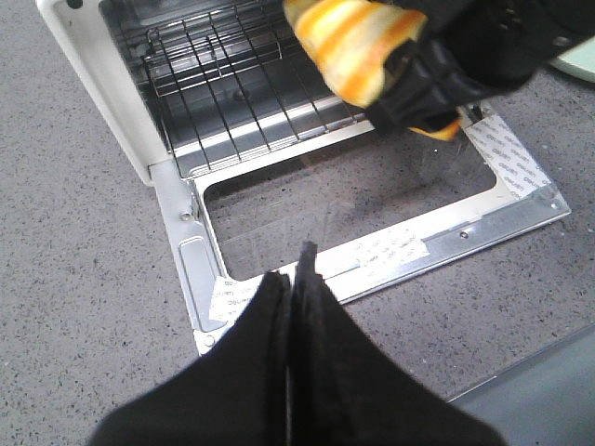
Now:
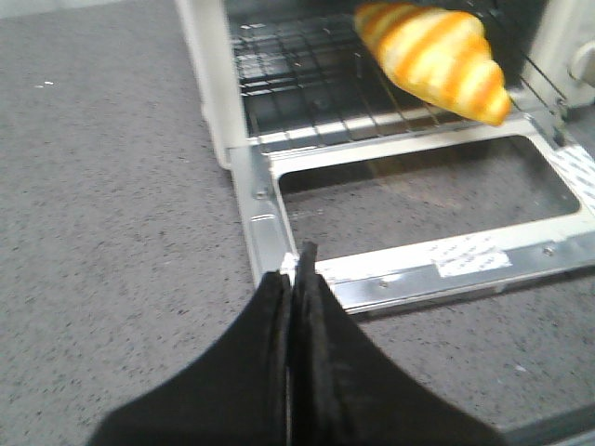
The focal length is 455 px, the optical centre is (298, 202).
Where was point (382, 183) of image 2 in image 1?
[312, 172]
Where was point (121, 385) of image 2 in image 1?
[78, 424]
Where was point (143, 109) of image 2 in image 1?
[57, 120]
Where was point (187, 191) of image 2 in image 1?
[116, 211]
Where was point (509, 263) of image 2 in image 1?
[427, 252]
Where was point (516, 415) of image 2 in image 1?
[442, 393]
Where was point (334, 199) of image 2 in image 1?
[264, 197]
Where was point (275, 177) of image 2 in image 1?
[200, 192]
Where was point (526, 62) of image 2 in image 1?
hidden
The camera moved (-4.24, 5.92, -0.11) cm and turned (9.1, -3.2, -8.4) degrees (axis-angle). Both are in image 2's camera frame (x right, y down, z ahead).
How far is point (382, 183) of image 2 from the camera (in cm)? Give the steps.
In image 1: (312, 172)
Lens distortion: small
With the camera's turn undone = (312, 172) rotated by (-9.1, 3.2, 8.4) degrees = (336, 248)
Shift in y = 248 - 183 = 65 px
Pixels from centre = 248 - 202 = 46 px
Depth = (focal length × move down - pixels from centre × move ahead) / shift = (455 × 5.92 - 46 × (-0.11)) / 65 = (2693.6 - (-5.06)) / 65 = 2698.66 / 65 = 41.5 cm
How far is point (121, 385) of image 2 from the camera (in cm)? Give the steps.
In image 1: (78, 424)
Lens distortion: small
With the camera's turn undone = (78, 424) rotated by (-9.1, 3.2, 8.4) degrees = (54, 477)
Shift in y = 477 - 385 = 92 px
Pixels from centre = 477 - 202 = 275 px
Depth = (focal length × move down - pixels from centre × move ahead) / shift = (455 × 5.92 - 275 × (-0.11)) / 92 = (2693.6 - (-30.25)) / 92 = 2723.85 / 92 = 29.6 cm
